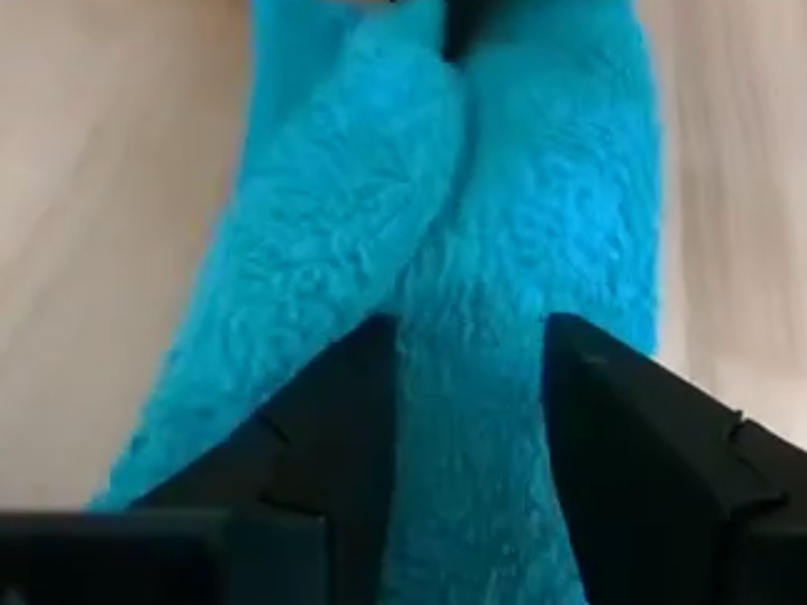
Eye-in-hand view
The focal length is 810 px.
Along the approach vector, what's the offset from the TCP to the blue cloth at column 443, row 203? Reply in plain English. The gripper's remaining advance to be level with the blue cloth at column 443, row 203 is 2.7 centimeters.
